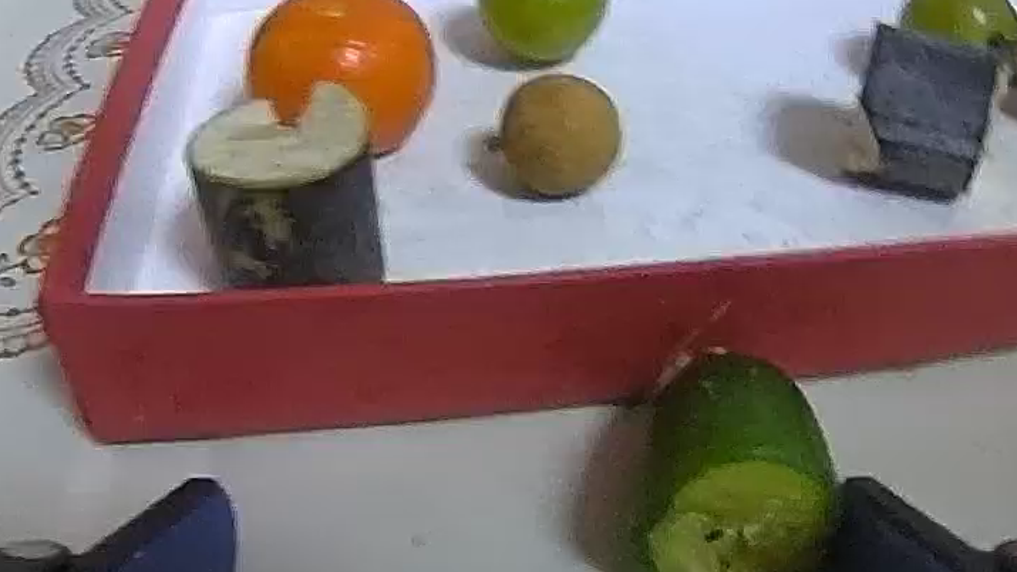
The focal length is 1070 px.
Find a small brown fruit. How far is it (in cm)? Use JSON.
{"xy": [558, 127], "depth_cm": 21.5}
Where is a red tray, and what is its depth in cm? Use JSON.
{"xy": [162, 357], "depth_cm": 15.9}
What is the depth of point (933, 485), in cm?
16.3
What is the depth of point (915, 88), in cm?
21.1
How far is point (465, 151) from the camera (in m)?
0.242
